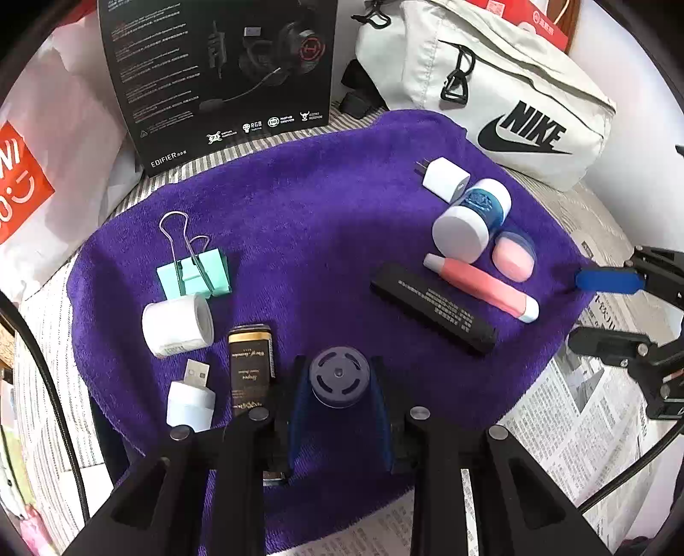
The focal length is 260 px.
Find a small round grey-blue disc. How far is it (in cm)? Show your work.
Position in the image: (339, 380)
Edges: (311, 386), (369, 367)
Size in pixels = √((369 - 311)² + (386 - 367)²) = 61 px
True size ≈ 2.7 cm
Distance from the camera = focal length × true size / size in pixels = 260 × 2.7 / 61 = 11.5 cm
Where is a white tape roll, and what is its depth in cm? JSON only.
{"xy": [178, 325], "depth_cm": 10.6}
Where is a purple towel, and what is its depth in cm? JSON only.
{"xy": [308, 223], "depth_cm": 17.1}
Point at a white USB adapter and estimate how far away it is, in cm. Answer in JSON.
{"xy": [190, 400], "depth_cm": 9.6}
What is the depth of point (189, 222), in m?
0.155
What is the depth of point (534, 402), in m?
0.125
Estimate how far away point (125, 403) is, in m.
0.089
